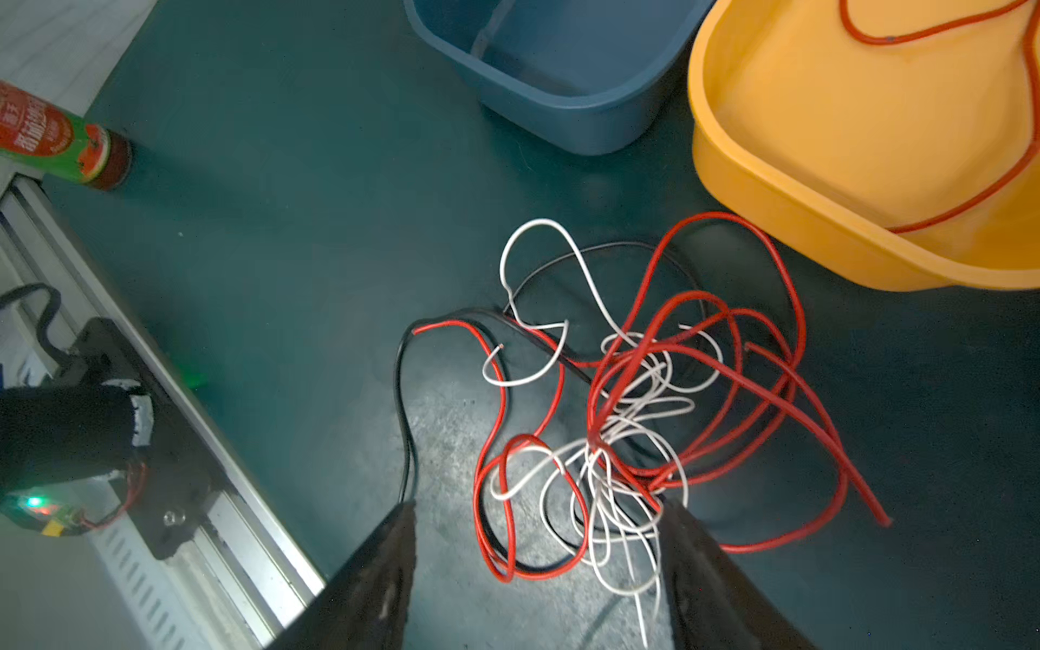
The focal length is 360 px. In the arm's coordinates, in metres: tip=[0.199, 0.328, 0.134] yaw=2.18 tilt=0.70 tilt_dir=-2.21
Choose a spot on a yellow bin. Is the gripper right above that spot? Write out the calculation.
Yellow bin: pixel (846, 136)
Spot straight below the gripper: (587, 450)
Error right in the image ≈ 0.147 m
Error up in the image ≈ 0.157 m
Image right, in the arm's axes = (cos(yaw), sin(yaw)) = (cos(2.18), sin(2.18)) = (-0.572, 0.820)
Image up, in the arm's axes = (-sin(yaw), cos(yaw)) = (-0.820, -0.572)
Move = error right * image right + error up * image up = 0.147 * (-0.572, 0.820) + 0.157 * (-0.820, -0.572) = (-0.213, 0.031) m
Target = tip + move = (0.199, 0.328) + (-0.213, 0.031) = (-0.014, 0.359) m
Distance to move = sqrt((-0.213)^2 + 0.031^2) = 0.215 m
Lined up (within 0.02 m)? 0.215 >= 0.02, so no
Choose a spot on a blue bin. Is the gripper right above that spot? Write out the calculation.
Blue bin: pixel (576, 69)
Spot straight below the gripper: (587, 450)
Error right in the image ≈ 0.001 m
Error up in the image ≈ 0.227 m
Image right, in the arm's axes = (cos(yaw), sin(yaw)) = (cos(2.18), sin(2.18)) = (-0.572, 0.820)
Image up, in the arm's axes = (-sin(yaw), cos(yaw)) = (-0.820, -0.572)
Move = error right * image right + error up * image up = 0.001 * (-0.572, 0.820) + 0.227 * (-0.820, -0.572) = (-0.187, -0.129) m
Target = tip + move = (0.199, 0.328) + (-0.187, -0.129) = (0.012, 0.199) m
Distance to move = sqrt((-0.187)^2 + (-0.129)^2) = 0.227 m
Lined up (within 0.02 m)? 0.227 >= 0.02, so no
